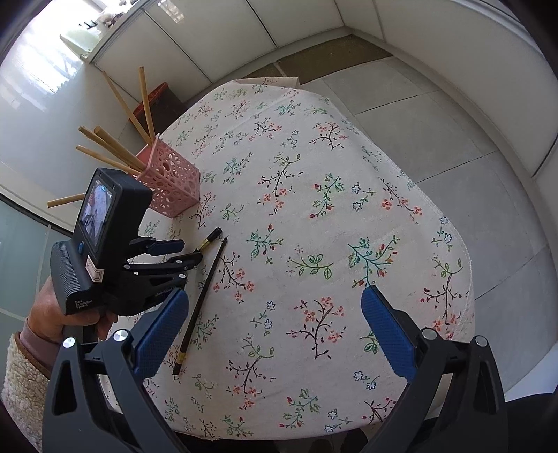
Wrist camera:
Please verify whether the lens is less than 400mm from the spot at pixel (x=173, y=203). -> Yes.
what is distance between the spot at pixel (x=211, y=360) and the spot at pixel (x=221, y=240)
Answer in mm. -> Around 145mm.
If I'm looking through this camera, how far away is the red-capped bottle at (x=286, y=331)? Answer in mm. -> No red-capped bottle in view, so I can't say.
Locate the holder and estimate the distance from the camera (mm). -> (x=171, y=181), 258mm
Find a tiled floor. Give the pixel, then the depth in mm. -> (x=436, y=105), 442mm
